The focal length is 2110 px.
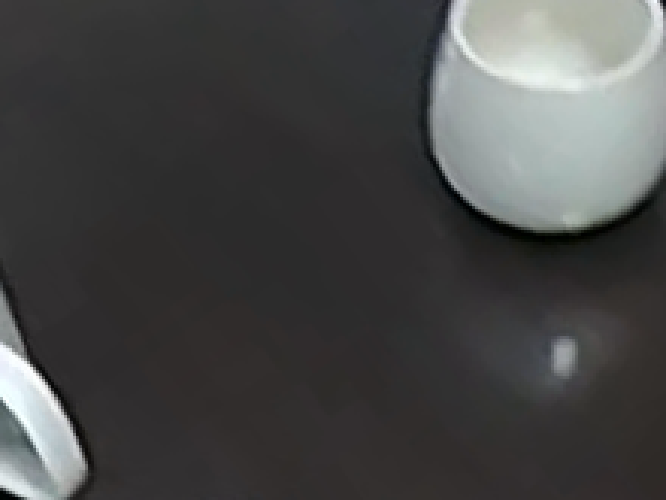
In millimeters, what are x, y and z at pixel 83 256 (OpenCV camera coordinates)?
(-100, 2, 845)

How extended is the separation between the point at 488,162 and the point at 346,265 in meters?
0.099

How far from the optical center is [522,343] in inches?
32.68

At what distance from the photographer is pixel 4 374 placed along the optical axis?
0.678m

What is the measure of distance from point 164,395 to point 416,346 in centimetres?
9.9

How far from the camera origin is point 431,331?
824mm

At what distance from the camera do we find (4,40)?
0.903m

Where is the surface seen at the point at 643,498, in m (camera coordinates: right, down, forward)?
(0.111, 0.089, 0.758)

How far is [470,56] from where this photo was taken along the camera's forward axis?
2.474ft

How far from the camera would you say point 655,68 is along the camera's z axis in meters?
0.751

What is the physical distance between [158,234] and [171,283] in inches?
0.94

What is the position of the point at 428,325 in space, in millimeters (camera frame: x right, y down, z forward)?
(37, 30, 826)

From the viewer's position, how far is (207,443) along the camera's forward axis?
0.796 m

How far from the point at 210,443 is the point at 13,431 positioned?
0.362ft

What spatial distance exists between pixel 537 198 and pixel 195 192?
156mm

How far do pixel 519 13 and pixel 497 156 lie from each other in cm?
5.4

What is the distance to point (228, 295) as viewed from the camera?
838mm

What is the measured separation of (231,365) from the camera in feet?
2.686
